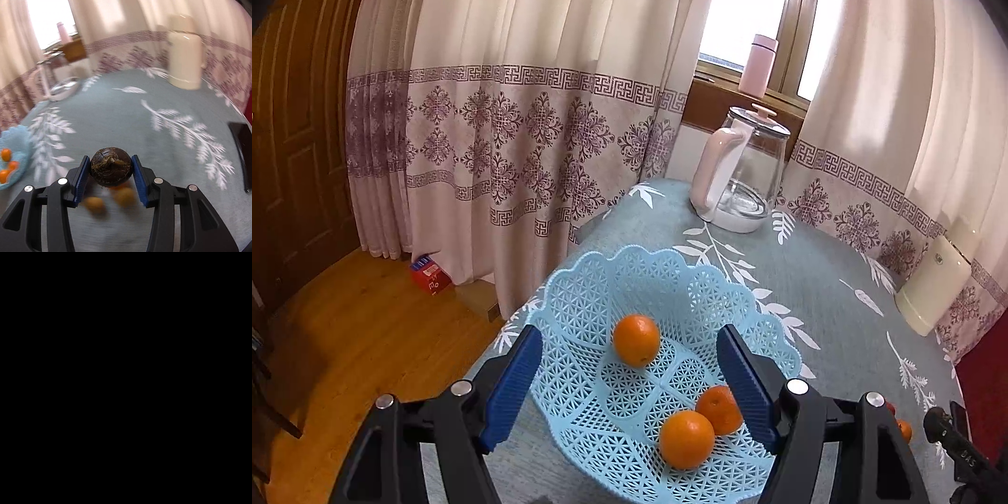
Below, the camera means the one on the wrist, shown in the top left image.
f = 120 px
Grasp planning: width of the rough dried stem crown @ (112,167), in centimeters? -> Looks like 4.0 cm.
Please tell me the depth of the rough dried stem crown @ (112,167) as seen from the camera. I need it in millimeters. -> Roughly 100 mm.
